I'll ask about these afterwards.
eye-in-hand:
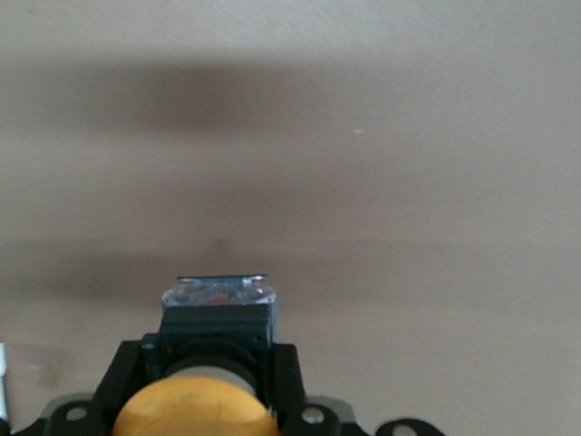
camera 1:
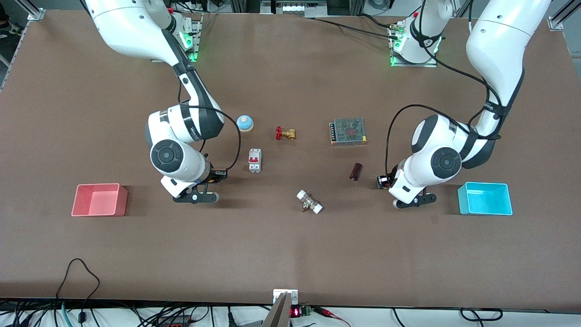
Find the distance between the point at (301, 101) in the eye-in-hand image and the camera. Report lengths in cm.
Approximately 21.9 cm
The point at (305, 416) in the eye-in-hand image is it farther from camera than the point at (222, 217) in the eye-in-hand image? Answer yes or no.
No
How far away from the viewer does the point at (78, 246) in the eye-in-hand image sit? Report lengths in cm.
Approximately 23.1 cm
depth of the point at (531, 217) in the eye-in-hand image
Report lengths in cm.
Approximately 24.6 cm
